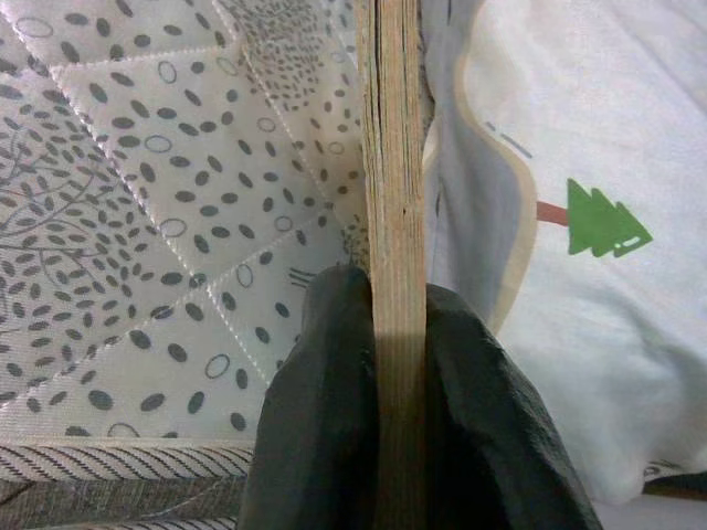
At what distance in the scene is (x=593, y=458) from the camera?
0.258 meters

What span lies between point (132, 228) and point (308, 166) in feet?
0.332

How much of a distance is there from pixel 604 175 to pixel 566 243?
4.5 cm

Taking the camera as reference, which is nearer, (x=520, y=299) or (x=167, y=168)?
(x=167, y=168)

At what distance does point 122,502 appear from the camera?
0.507 feet

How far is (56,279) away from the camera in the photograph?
154mm

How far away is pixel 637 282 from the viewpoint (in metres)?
0.223

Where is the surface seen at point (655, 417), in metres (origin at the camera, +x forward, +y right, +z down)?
(0.243, 0.164, 0.085)

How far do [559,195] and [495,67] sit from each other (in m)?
0.094

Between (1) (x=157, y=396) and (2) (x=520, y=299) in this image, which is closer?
(1) (x=157, y=396)

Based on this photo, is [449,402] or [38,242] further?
[38,242]

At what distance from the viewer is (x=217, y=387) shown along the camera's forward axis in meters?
0.180

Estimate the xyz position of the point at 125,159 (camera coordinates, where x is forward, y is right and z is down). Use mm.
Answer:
(179, -91, -41)

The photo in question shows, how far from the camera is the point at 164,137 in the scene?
0.630 feet

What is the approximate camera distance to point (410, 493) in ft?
0.236

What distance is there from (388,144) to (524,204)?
0.597 feet

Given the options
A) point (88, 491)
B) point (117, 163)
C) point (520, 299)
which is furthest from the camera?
point (520, 299)

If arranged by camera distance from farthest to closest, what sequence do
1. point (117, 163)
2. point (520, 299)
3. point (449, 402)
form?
point (520, 299) → point (117, 163) → point (449, 402)

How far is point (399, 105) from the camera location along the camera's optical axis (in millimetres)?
82

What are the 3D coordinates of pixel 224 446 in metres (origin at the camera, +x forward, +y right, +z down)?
(0.177, -0.051, 0.072)

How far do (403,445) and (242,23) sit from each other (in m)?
0.237

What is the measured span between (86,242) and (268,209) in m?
0.081

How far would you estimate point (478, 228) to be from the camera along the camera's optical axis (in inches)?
10.30
